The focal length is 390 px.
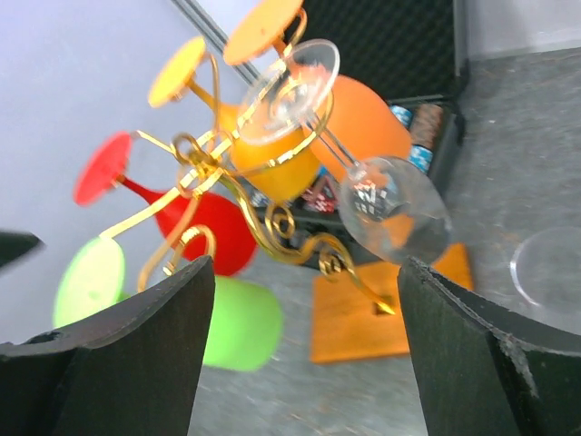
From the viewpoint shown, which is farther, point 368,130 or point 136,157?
point 136,157

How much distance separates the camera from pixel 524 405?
6.1 cm

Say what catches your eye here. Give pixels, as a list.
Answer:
- clear hanging glass (394, 212)

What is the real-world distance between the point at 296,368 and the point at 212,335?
24.9 centimetres

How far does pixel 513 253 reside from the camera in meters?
0.43

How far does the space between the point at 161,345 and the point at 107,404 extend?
0.082ft

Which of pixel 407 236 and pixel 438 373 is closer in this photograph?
pixel 438 373

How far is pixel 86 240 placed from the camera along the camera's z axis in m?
0.80

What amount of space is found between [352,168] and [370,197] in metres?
0.03

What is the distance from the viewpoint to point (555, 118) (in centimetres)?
48.1

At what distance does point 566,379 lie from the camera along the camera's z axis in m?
0.05

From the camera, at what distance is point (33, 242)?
1.094 feet

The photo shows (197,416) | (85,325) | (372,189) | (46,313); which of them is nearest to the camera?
(85,325)

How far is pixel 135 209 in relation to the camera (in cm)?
85.7

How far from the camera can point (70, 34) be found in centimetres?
72.9

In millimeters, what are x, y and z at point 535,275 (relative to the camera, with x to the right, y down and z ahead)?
(260, 61, 401)

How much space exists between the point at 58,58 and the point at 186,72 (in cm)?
53.3

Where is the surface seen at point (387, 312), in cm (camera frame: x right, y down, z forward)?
(11.8, 11.5, 47.0)
